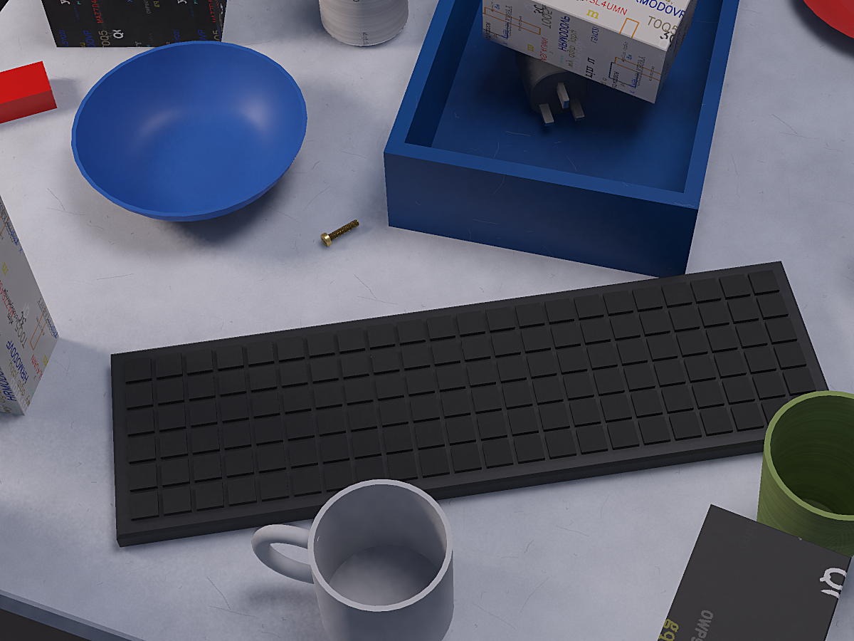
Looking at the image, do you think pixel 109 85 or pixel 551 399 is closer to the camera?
pixel 551 399

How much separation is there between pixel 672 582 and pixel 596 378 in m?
0.134

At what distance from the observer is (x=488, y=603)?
2.664ft

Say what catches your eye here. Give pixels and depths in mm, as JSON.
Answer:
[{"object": "mug", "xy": [373, 563], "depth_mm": 823}, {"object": "bolt", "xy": [338, 233], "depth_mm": 959}]

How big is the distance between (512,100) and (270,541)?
1.333ft

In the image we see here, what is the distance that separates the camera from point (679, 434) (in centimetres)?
85.2

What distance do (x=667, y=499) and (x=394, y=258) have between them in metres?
0.244

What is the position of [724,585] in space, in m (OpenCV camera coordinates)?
(0.134, 0.119, 0.644)

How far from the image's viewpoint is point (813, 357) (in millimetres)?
884

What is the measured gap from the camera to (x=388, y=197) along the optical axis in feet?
3.097

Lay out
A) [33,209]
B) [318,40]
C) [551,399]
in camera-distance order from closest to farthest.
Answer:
[551,399], [33,209], [318,40]

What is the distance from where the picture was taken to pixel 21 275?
2.794 ft

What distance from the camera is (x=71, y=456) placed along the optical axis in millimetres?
873

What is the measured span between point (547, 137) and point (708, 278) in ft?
0.540

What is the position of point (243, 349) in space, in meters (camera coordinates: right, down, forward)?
(-0.115, 0.018, 0.898)

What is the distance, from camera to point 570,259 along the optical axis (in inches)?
37.31

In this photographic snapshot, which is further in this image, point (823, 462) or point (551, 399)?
point (551, 399)

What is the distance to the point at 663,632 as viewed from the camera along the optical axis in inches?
24.90
